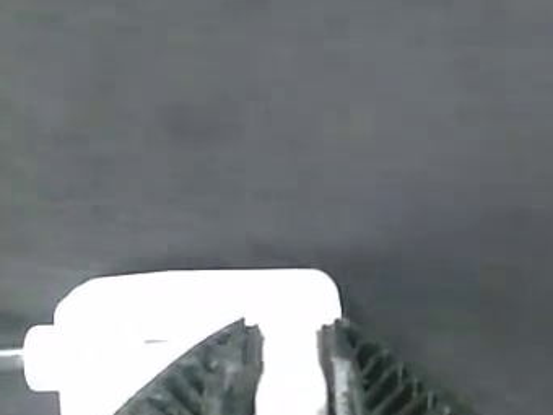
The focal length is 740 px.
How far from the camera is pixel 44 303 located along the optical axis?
5.75 inches

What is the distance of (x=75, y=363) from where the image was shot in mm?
137

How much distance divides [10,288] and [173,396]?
53 mm

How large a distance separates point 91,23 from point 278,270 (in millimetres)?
54

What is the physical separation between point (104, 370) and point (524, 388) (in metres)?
0.081

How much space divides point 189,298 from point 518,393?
0.068 meters

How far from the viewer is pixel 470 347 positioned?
141 millimetres

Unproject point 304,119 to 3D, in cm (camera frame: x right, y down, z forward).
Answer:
(0.5, -1.6, 13.3)

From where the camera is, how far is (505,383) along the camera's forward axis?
0.142 m

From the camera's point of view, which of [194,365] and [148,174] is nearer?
[194,365]

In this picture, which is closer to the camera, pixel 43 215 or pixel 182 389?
pixel 182 389

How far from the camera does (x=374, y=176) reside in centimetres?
13.4

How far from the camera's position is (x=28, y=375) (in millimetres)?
146

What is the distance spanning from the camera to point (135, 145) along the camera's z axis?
0.448 feet

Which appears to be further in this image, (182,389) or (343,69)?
(343,69)

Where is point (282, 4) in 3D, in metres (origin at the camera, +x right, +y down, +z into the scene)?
(0.001, -0.034, 0.128)

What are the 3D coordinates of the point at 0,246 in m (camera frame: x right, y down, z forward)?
(-0.051, 0.007, 0.144)

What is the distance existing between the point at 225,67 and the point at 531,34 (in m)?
0.053

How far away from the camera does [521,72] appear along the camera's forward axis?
0.127 metres

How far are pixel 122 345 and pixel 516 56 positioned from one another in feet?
0.284

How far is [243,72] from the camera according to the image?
0.131 meters
